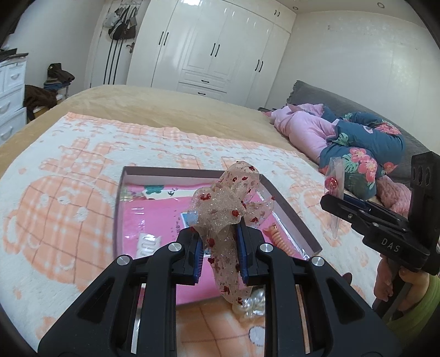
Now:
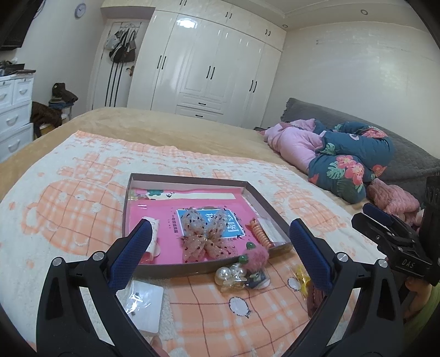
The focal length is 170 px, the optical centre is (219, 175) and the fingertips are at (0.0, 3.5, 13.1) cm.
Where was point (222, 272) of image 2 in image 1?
[243, 303]
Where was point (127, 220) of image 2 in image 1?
[120, 230]
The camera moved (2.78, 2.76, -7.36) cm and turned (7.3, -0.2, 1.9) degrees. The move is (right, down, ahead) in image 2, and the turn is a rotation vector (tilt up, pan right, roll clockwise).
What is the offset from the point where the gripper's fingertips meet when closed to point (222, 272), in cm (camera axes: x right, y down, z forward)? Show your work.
Same point in image 1: (243, 303)
Lens distortion: too large to triangulate
Estimated depth ≈ 20.1 cm
Right of the camera ≈ 0.4 cm
Down from the camera ≈ 13.1 cm
Offset = (right, down, depth) - fingertips = (0.4, 13.1, 20.1) - (0.0, 3.5, 13.1) = (0.4, 9.6, 7.0) cm
If I closed now, would that point be between the fingertips? no
